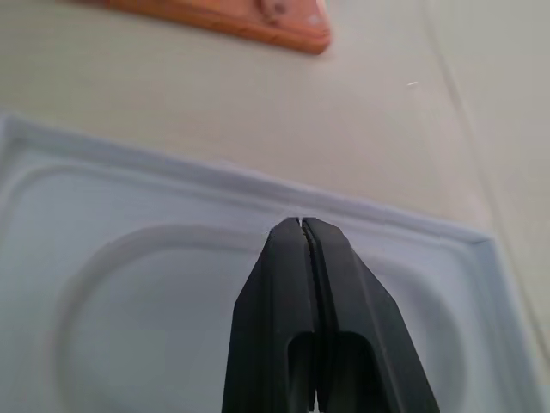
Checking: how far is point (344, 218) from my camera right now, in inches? 5.4 in
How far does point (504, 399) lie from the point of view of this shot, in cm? 13.2 cm
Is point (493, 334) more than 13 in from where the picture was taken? no
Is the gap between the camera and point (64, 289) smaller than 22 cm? yes
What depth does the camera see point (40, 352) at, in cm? 8.6 cm
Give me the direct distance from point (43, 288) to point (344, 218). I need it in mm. 104 mm
